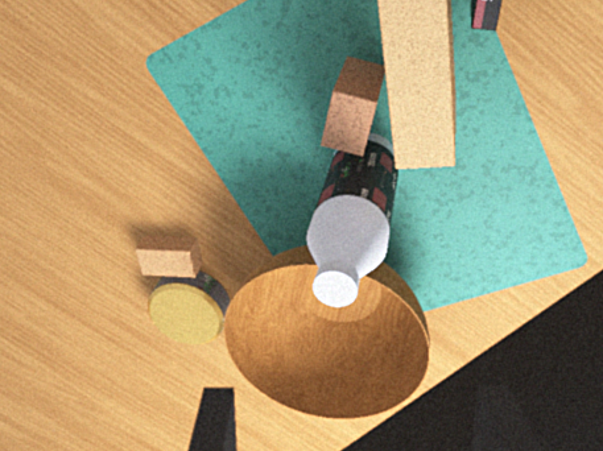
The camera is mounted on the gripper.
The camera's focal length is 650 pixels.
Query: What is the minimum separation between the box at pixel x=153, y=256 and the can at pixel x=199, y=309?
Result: 5 mm.
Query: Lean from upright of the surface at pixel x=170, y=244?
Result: 2 degrees.
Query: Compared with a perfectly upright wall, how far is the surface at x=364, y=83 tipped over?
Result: 0 degrees.
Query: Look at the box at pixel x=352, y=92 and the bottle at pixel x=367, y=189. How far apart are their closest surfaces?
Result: 16 mm.
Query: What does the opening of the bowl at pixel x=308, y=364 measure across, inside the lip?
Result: 190 mm.
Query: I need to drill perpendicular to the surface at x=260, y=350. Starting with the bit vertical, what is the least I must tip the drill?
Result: 67 degrees.
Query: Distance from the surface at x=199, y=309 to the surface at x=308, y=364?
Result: 128 mm.
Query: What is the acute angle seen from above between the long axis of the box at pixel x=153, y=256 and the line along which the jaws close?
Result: 5 degrees.
